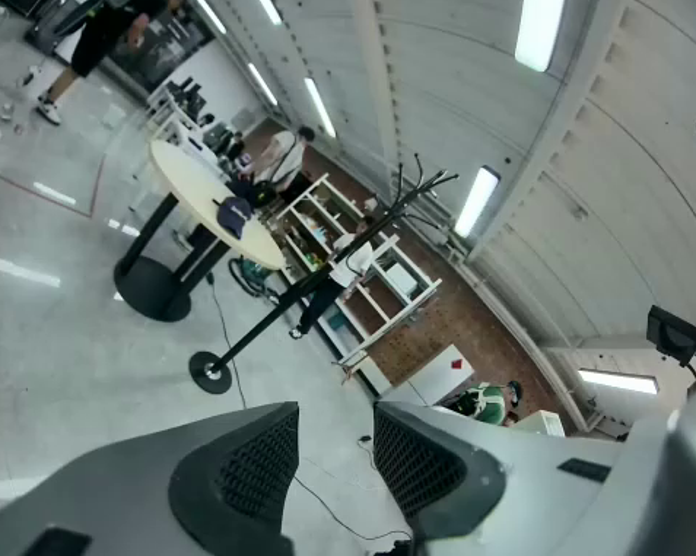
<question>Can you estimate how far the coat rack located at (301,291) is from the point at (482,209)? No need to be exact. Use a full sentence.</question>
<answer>The point at (482,209) and the coat rack located at (301,291) are 2.1 meters apart.</answer>
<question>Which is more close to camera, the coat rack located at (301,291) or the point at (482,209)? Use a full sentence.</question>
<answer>In the depth comparison of the coat rack located at (301,291) and the point at (482,209), the closer one is the coat rack located at (301,291).</answer>
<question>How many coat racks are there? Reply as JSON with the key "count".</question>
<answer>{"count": 1}</answer>
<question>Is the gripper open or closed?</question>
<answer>Open</answer>
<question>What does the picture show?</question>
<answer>A tilted view from a gripper of a large indoor workspace with people, a round-topped table with a cap on it, a black coat rack and white shelving.</answer>
